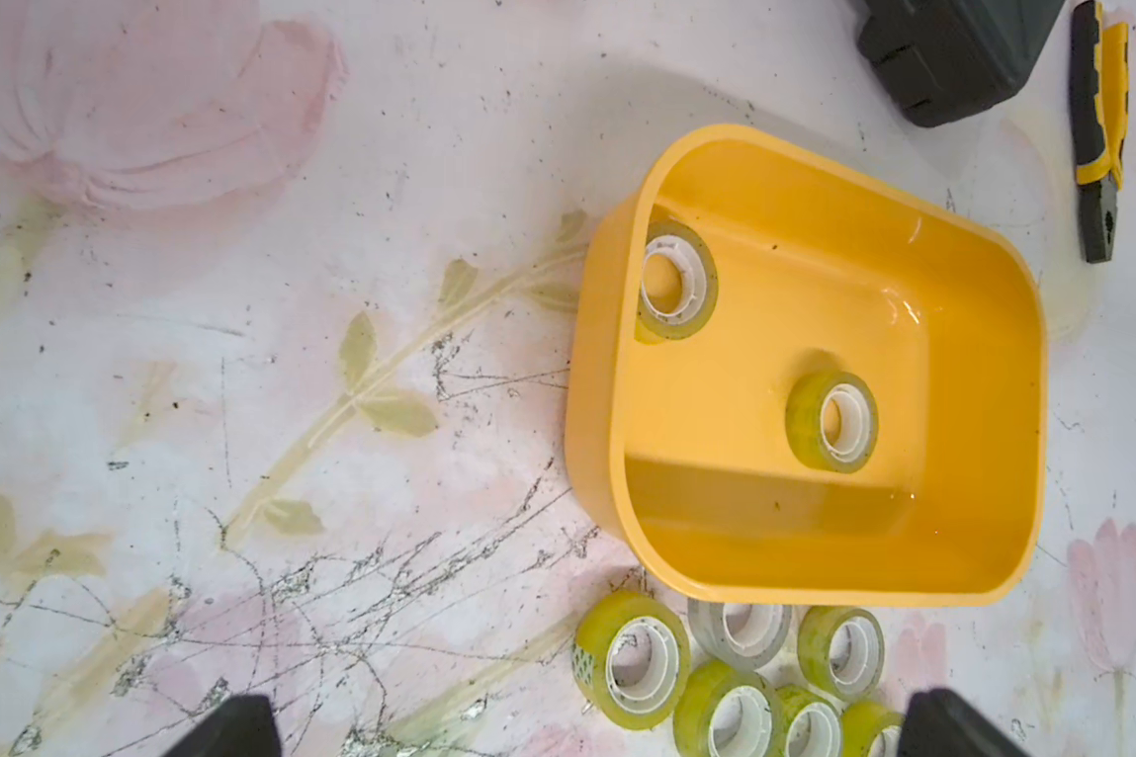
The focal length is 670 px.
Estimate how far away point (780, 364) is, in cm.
33.1
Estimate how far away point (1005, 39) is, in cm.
32.6
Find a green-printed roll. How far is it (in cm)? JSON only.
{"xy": [830, 400], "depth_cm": 34.2}
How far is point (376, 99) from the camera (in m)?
0.251
